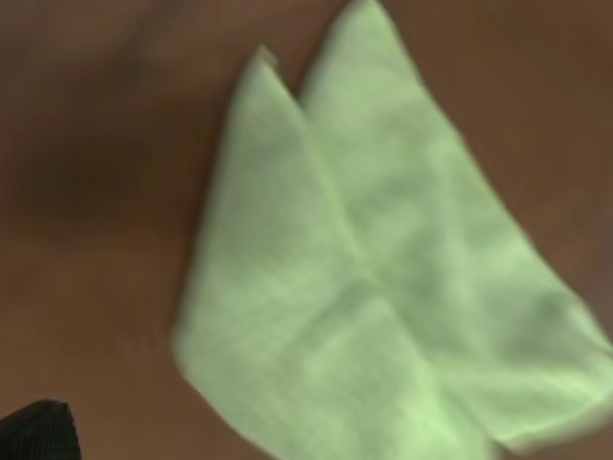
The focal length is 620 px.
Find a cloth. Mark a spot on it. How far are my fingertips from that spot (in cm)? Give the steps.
Where the fingertips would meet: at (352, 436), depth ~ 9.5 cm
Cloth: at (394, 346), depth ~ 30.7 cm
Forward = object depth - fingertip depth = 30.7 - 9.5 = 21.2 cm
Right of the fingertips ~ 1.8 cm
Down from the fingertips ~ 3.0 cm
Distance = sqrt(forward**2 + right**2 + down**2) = sqrt(21.2**2 + 1.8**2 + 3.0**2) = 21.5 cm
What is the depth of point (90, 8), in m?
0.344
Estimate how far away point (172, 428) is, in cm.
27.8
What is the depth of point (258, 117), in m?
0.320
